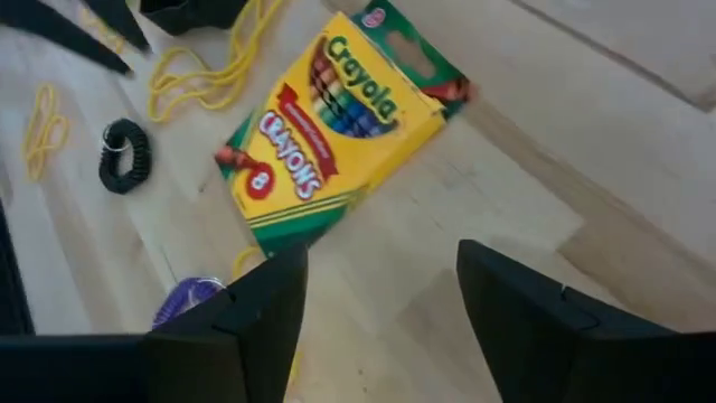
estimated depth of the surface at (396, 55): 15.5 centimetres.
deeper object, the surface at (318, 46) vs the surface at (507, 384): The surface at (318, 46).
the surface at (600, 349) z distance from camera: 5.4 centimetres.
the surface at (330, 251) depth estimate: 17.5 centimetres.
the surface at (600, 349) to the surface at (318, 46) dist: 15.9 centimetres.
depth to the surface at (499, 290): 8.2 centimetres.
